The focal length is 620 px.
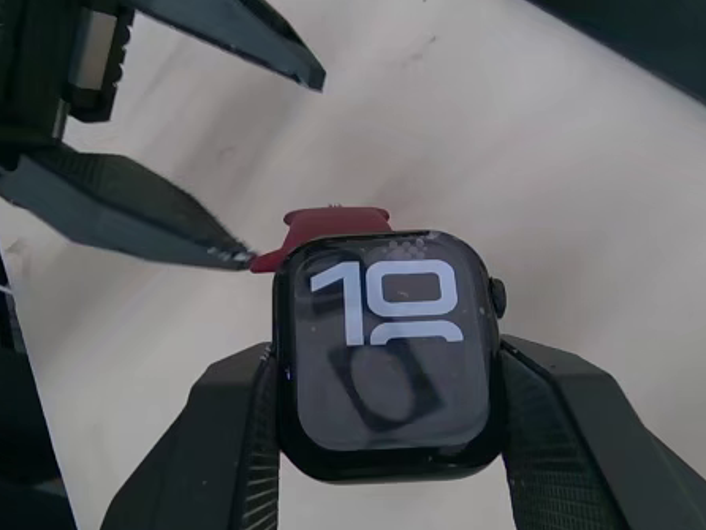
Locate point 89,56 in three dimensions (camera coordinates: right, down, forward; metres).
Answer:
(-0.057, -0.045, 0.135)

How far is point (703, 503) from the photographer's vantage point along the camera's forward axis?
0.062m

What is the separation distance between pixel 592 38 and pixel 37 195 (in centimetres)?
14.7

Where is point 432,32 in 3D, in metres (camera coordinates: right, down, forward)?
(0.026, -0.076, 0.213)

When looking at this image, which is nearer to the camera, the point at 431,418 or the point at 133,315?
the point at 431,418

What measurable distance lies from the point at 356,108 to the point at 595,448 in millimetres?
174

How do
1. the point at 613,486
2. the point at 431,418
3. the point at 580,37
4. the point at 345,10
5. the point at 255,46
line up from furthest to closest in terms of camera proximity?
the point at 345,10 > the point at 580,37 > the point at 255,46 > the point at 431,418 > the point at 613,486

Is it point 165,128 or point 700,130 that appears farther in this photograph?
point 165,128

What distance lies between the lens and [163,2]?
12.3 cm

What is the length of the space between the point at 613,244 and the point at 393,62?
103 mm

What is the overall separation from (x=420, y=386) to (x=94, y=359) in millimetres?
216

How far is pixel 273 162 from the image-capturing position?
238 millimetres

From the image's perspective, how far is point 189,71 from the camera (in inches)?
11.49

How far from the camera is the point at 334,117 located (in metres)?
0.226

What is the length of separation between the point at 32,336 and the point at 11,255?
6.4 cm

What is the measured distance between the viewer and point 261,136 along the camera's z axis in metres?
0.246

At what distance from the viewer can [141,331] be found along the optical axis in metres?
0.251

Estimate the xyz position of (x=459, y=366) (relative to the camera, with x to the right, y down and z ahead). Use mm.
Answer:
(15, 14, 90)

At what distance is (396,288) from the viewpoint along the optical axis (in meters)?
0.095

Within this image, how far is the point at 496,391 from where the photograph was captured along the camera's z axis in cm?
9.0

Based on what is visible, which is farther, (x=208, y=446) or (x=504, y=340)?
(x=504, y=340)

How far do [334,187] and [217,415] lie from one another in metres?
0.149

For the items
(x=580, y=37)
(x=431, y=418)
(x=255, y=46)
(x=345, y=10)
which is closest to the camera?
(x=431, y=418)
